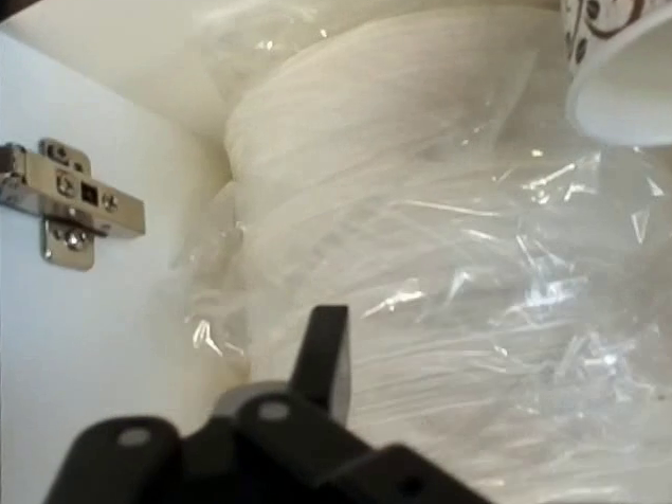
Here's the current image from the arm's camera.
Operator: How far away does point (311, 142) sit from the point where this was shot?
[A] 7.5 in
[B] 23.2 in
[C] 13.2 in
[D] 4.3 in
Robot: [C] 13.2 in
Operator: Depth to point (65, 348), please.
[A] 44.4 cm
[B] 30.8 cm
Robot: [B] 30.8 cm
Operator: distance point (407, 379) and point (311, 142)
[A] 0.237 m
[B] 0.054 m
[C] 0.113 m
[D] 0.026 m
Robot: [C] 0.113 m
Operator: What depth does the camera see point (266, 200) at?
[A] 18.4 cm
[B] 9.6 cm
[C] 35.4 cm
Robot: [C] 35.4 cm
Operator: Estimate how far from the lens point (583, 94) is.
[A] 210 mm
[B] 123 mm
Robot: [A] 210 mm
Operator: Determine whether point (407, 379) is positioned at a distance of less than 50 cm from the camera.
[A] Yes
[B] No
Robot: [A] Yes
